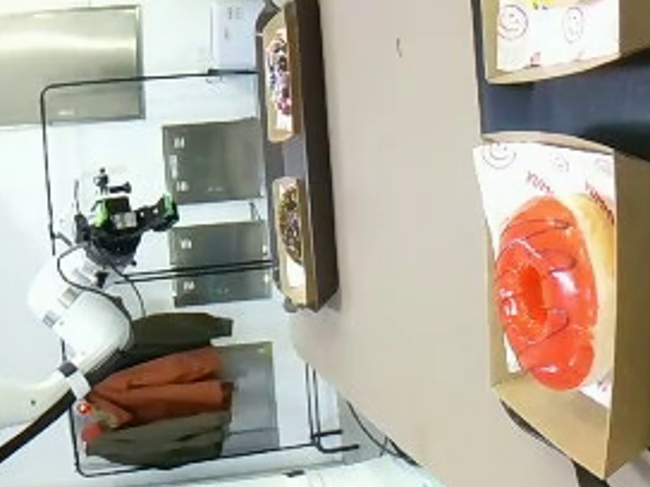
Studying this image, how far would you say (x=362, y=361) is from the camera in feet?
2.91

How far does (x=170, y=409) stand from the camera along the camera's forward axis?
4.15 metres

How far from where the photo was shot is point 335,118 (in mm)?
910

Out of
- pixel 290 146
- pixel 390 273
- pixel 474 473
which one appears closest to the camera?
pixel 474 473

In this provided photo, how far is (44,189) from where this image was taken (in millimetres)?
4019

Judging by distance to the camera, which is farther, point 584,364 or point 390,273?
point 390,273

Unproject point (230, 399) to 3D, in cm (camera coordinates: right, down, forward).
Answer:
(-47.2, 77.7, 425.9)

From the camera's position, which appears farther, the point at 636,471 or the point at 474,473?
the point at 474,473

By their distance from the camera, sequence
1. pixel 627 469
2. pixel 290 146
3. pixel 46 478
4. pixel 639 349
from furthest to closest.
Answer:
pixel 46 478, pixel 290 146, pixel 627 469, pixel 639 349

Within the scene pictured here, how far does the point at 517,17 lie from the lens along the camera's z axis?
40.7cm

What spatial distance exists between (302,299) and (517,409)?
1.912 ft

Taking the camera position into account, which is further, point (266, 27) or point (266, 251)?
point (266, 251)

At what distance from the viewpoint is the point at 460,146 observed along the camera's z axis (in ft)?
1.93

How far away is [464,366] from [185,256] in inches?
143.84

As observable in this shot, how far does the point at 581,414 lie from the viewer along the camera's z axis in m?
0.39

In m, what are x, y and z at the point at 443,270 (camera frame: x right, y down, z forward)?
(0.088, 0.020, 0.640)

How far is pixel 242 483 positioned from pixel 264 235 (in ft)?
10.49

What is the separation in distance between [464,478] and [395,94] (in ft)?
1.04

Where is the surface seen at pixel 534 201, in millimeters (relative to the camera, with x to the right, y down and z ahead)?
(99, -20, 405)

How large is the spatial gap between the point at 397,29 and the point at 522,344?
0.36 m

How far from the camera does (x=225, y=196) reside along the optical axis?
4205 millimetres

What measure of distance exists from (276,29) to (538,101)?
61.9cm

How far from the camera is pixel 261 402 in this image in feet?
14.22
